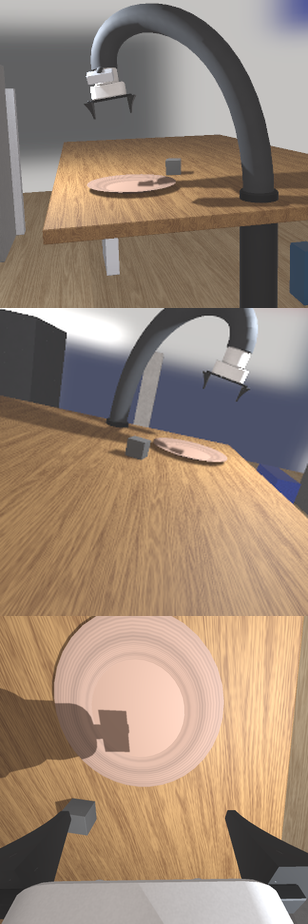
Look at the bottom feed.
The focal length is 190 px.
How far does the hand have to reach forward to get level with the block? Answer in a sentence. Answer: Moving straight along its axis, the tool tip reaches the level of the block after 160 mm.
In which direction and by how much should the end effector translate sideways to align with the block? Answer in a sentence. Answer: The left/right gap between the gripper fingers and the block measures 124 mm left.
